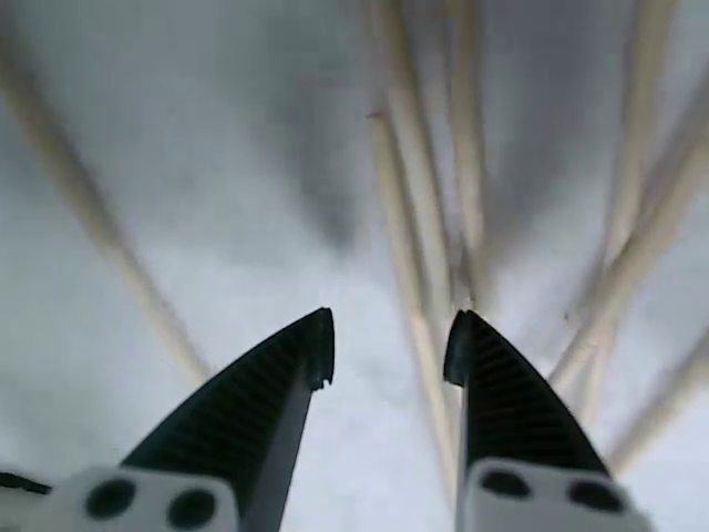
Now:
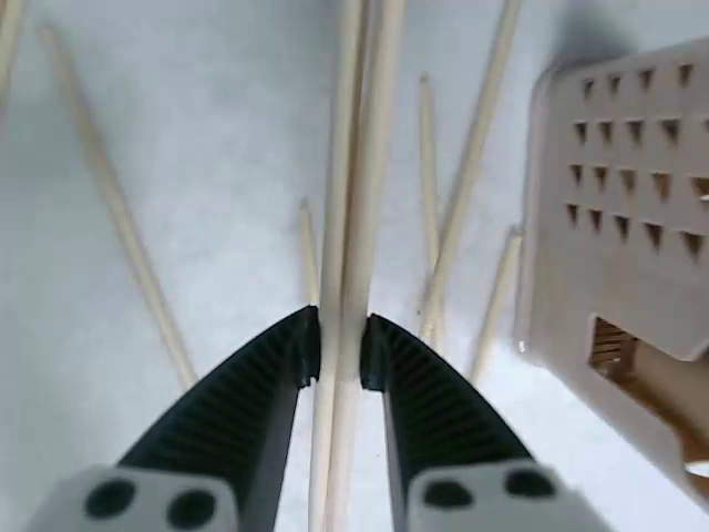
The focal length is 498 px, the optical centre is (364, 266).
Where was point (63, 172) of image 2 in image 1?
out of view
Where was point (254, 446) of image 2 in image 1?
on the gripper
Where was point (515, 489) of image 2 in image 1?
on the gripper
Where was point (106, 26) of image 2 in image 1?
out of view
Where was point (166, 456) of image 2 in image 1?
on the gripper
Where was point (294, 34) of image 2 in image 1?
out of view
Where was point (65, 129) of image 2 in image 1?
out of view
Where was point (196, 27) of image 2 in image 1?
out of view
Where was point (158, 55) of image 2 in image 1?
out of view
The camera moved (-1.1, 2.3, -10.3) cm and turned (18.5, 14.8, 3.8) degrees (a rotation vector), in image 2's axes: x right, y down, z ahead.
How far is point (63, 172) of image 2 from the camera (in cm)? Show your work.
Same point in image 1: out of view, so can't triangulate
Depth by eye: about 19.8 cm
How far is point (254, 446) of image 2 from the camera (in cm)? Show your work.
Same point in image 1: it moves with the camera, so can't triangulate
Depth by eye: about 9.0 cm
